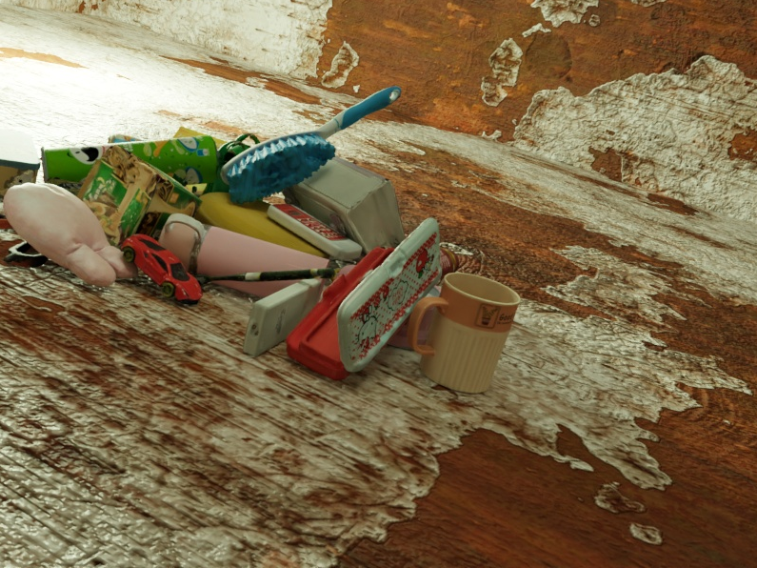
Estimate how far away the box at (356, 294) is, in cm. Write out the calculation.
Edge pixels: (435, 220), (309, 368)
Real size parallel to the image plane ≈ 20.3 cm
Size in pixels = √((435 − 309)² + (368 − 220)²) = 194 px
Focal length ≈ 870 px
Depth = focal length × real size ÷ size in pixels = 870 × 20.3 ÷ 194 = 91.0 cm
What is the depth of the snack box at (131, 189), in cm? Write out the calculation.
Edge pixels: (97, 158), (193, 215)
Real size parallel to the image plane ≈ 13.7 cm
Size in pixels = √((193 − 97)² + (215 − 158)²) = 112 px
Depth = focal length × real size ÷ size in pixels = 870 × 13.7 ÷ 112 = 106.4 cm
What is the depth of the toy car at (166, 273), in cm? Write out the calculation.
Edge pixels: (125, 239), (200, 299)
Real size parallel to the image plane ≈ 10.7 cm
Size in pixels = √((200 − 125)² + (299 − 239)²) = 96 px
Depth = focal length × real size ÷ size in pixels = 870 × 10.7 ÷ 96 = 97.0 cm
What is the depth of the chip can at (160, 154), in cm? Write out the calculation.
Edge pixels: (41, 160), (217, 160)
Real size parallel to the image plane ≈ 24.3 cm
Size in pixels = 217 − 41 = 176 px
Depth = focal length × real size ÷ size in pixels = 870 × 24.3 ÷ 176 = 120.1 cm
